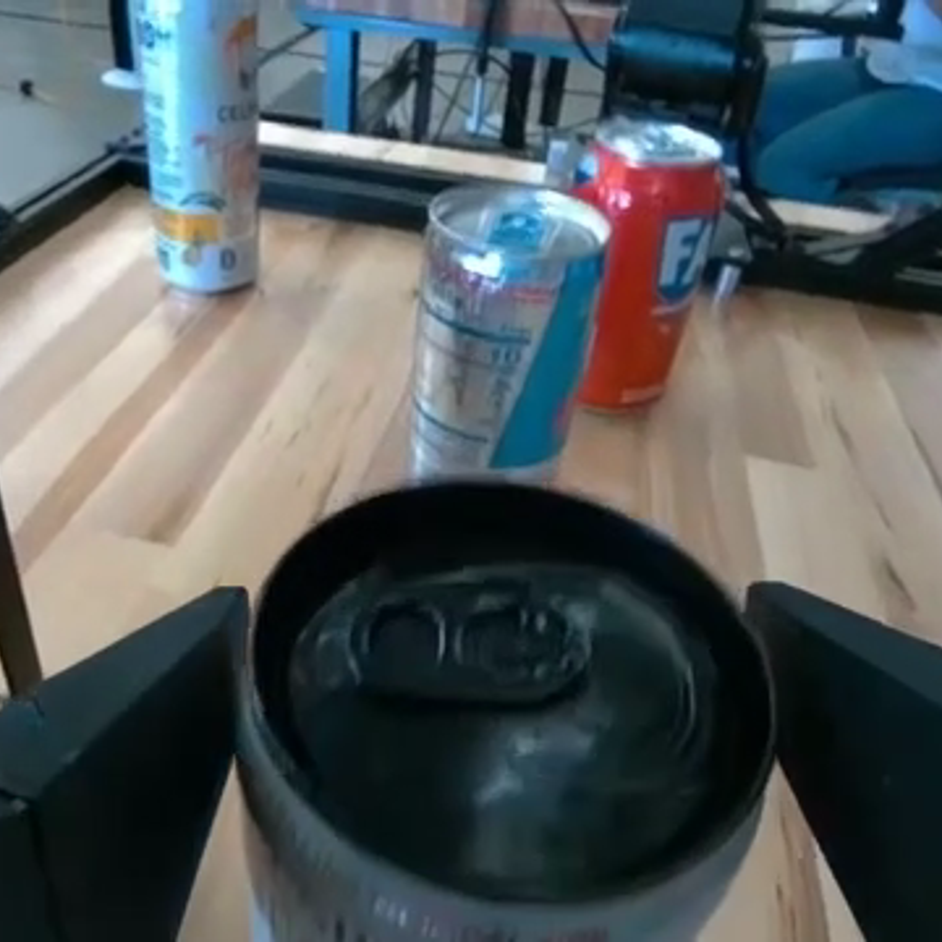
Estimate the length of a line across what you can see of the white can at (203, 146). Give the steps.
Real size ≈ 5.5 cm
Endpoints: (147, 146), (257, 146)
Size in pixels = 257 - 147 = 110 px
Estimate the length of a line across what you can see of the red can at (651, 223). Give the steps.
Real size ≈ 12.3 cm
Endpoints: (651, 121), (651, 399)
Size in pixels = 399 - 121 = 278 px
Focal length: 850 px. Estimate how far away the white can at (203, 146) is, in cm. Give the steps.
Depth = focal length × real size / size in pixels = 850 × 5.5 / 110 = 42.5 cm
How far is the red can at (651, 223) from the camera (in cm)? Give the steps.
Depth = focal length × real size / size in pixels = 850 × 12.3 / 278 = 37.6 cm
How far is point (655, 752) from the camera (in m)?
0.087
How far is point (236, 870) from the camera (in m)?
0.222
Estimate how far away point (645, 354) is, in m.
0.389
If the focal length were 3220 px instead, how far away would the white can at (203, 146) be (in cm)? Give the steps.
Depth = focal length × real size / size in pixels = 3220 × 5.5 / 110 = 161.0 cm
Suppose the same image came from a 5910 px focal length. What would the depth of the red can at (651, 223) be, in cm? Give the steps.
Depth = focal length × real size / size in pixels = 5910 × 12.3 / 278 = 261.5 cm
